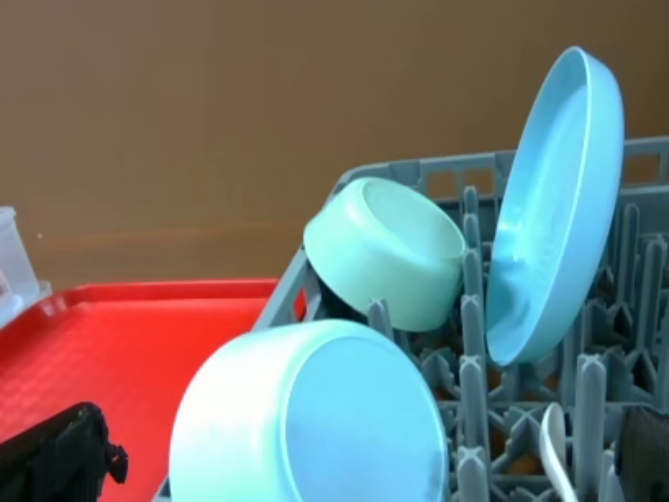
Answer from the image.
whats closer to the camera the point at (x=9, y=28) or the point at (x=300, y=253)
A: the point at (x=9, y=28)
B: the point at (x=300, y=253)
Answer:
B: the point at (x=300, y=253)
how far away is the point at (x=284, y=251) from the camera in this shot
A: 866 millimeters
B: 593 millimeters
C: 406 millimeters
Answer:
B: 593 millimeters
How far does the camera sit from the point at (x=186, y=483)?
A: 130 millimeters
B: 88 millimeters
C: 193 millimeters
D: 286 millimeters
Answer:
C: 193 millimeters
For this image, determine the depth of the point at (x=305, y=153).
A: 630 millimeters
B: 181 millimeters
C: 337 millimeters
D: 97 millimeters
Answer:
A: 630 millimeters
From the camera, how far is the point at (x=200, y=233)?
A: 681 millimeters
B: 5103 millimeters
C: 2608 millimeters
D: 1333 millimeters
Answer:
A: 681 millimeters
